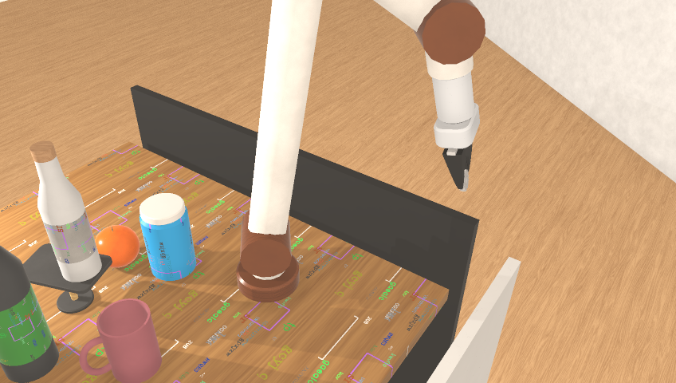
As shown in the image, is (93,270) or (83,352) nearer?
(83,352)

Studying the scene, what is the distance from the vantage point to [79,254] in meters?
0.879

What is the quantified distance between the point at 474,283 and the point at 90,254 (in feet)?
5.755

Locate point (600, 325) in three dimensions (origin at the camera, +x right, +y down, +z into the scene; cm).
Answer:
(99.3, 50.8, 218.4)

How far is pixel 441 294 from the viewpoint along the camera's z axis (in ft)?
3.322

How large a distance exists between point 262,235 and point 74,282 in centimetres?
30.2

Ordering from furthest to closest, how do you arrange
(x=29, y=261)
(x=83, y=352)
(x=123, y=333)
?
(x=29, y=261)
(x=123, y=333)
(x=83, y=352)

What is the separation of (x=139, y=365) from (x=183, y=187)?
0.495 meters

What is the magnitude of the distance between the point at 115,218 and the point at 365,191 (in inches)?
20.01

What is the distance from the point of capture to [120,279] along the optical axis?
3.369 feet

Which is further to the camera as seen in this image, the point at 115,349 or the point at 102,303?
the point at 102,303

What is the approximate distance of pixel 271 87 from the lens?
785 millimetres

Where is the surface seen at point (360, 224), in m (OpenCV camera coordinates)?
(0.045, 0.065, 1.136)

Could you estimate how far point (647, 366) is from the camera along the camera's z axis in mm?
2038

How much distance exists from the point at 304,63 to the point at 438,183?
2.219 m

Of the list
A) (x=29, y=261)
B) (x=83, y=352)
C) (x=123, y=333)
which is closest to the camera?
(x=83, y=352)

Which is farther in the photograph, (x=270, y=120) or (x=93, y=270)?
(x=93, y=270)

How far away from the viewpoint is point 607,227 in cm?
265.7

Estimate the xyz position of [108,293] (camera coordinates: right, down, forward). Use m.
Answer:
(-0.398, 0.176, 1.000)

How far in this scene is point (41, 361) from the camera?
848 mm

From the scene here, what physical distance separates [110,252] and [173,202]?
0.150 m

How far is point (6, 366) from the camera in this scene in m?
0.832

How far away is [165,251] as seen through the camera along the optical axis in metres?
0.978
